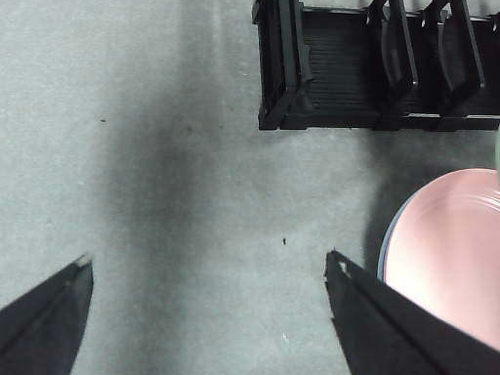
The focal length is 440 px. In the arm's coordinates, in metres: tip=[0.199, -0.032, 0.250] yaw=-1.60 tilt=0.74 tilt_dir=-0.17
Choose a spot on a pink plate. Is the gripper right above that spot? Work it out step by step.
Pink plate: pixel (451, 247)
Spot straight below the gripper: (176, 309)
Gap right in the image ≈ 0.233 m
Gap up in the image ≈ 0.050 m
Image right, in the arm's axes = (cos(yaw), sin(yaw)) = (cos(-1.60), sin(-1.60)) = (-0.029, -1.000)
Image up, in the arm's axes = (-sin(yaw), cos(yaw)) = (1.000, -0.029)
Move = gap right · image right + gap up · image up = 0.233 · (-0.029, -1.000) + 0.050 · (1.000, -0.029) = (0.043, -0.234) m
Target = tip + move = (0.199, -0.032) + (0.043, -0.234) = (0.242, -0.266) m
Length of the move = √(0.043² + (-0.234)²) = 0.238 m
Lined up (within 0.02 m)? 0.238 ≥ 0.02, so no
